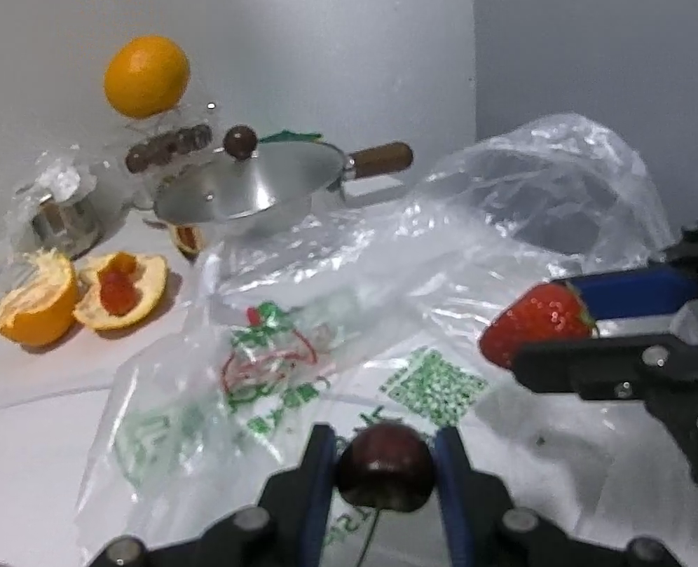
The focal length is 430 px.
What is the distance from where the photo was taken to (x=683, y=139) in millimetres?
292

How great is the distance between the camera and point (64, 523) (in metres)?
0.177

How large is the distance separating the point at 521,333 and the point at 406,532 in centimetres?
10.4

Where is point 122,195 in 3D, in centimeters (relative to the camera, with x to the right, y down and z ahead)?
(-30.0, -12.3, 50.6)

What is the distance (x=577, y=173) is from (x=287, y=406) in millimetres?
199

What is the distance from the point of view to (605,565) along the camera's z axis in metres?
0.057

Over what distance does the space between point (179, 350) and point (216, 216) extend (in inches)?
7.43

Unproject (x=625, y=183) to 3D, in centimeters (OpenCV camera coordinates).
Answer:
(13.9, -5.5, 18.3)

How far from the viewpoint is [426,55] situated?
0.669m

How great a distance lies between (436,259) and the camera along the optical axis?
0.785 ft

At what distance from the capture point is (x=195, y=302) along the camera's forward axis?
212 mm

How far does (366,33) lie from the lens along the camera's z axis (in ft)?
1.971

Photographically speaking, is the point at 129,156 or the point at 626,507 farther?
the point at 129,156

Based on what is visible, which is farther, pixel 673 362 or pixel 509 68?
pixel 509 68

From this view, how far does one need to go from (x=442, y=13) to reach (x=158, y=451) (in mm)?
764

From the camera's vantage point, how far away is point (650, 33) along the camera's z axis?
0.272m

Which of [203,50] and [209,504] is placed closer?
[209,504]

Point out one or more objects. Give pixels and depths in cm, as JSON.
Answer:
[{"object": "bag-covered counter", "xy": [164, 441], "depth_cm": 16.8}, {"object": "dark cherry", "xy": [384, 467], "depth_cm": 10.2}]
